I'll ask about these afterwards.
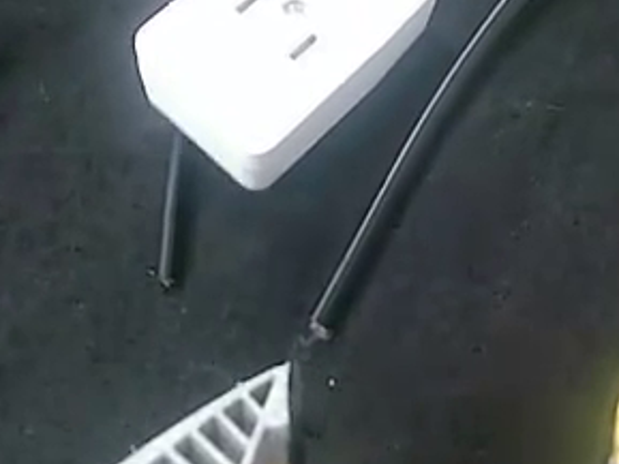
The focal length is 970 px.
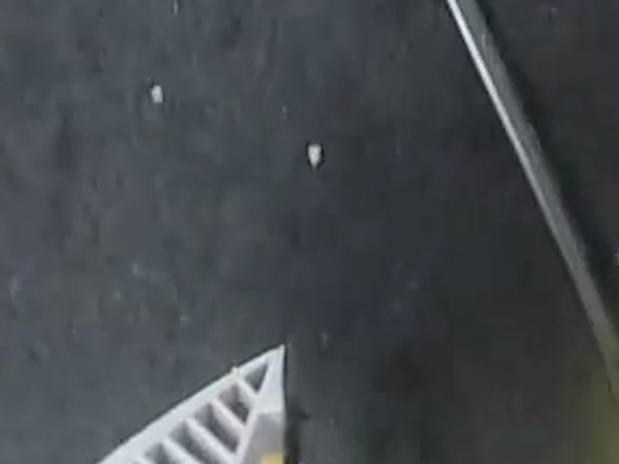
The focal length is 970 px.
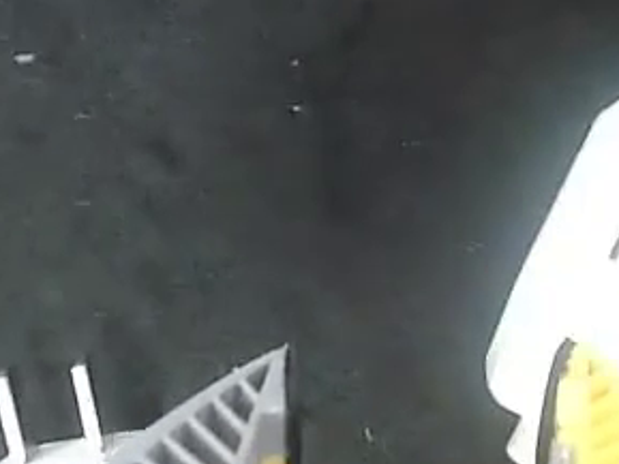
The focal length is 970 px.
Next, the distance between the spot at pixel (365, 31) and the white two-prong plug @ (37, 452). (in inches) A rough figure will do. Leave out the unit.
4

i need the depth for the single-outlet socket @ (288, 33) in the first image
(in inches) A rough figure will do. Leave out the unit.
6

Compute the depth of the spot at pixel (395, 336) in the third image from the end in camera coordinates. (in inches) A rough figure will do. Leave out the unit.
7

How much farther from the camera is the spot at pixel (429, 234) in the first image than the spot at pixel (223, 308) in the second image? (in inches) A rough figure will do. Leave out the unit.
1

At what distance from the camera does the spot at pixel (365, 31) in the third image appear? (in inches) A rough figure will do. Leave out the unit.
7

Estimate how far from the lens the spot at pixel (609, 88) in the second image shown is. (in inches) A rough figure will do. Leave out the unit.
5

